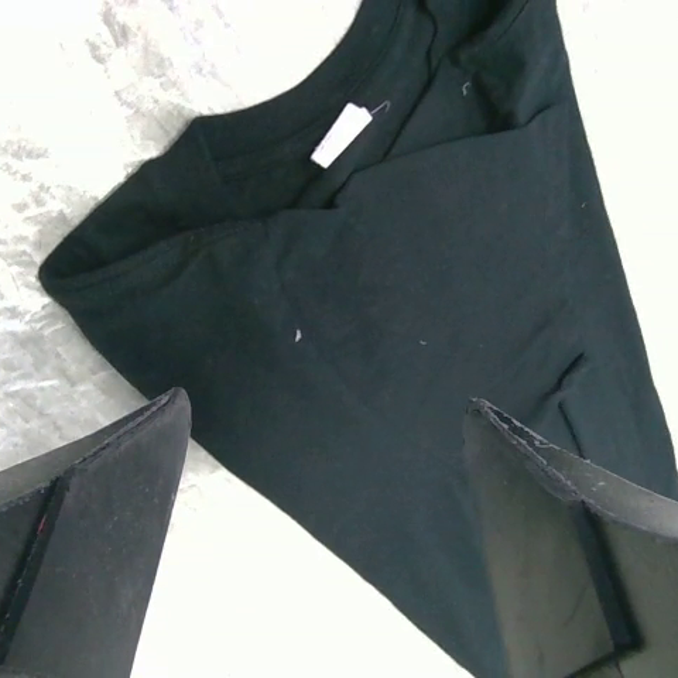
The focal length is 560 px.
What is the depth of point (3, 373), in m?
0.222
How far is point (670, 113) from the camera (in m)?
0.417
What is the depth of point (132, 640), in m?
0.114
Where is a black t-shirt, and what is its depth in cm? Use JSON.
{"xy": [331, 310], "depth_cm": 28.9}
